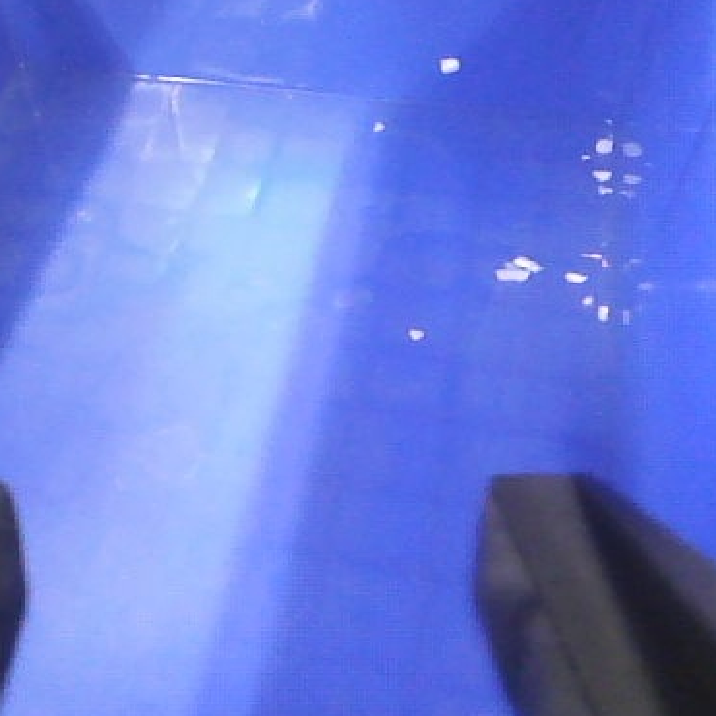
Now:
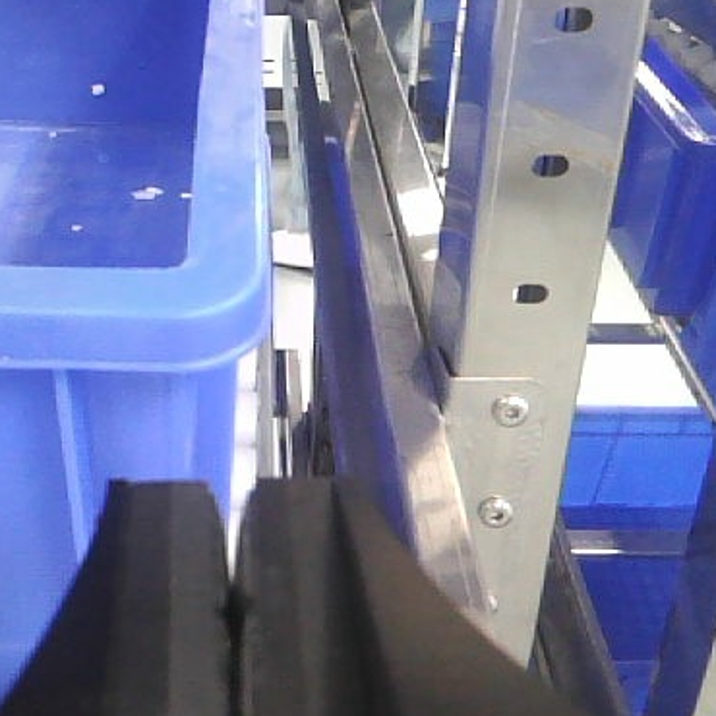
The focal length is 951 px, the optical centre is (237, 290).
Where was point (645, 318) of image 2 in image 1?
out of view
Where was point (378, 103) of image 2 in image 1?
out of view
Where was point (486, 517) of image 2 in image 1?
out of view
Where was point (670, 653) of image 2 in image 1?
out of view
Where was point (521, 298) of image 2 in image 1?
out of view
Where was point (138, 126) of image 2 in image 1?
[501, 121]
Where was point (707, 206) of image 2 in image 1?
out of view
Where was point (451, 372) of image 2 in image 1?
out of view
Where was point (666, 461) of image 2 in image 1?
out of view
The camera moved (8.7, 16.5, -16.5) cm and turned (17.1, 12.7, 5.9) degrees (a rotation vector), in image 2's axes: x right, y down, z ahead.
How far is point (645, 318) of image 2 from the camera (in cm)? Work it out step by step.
In image 1: out of view, so can't triangulate
Estimated depth: about 95.1 cm
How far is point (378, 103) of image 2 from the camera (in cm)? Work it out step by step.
In image 1: out of view, so can't triangulate
Estimated depth: about 70.8 cm
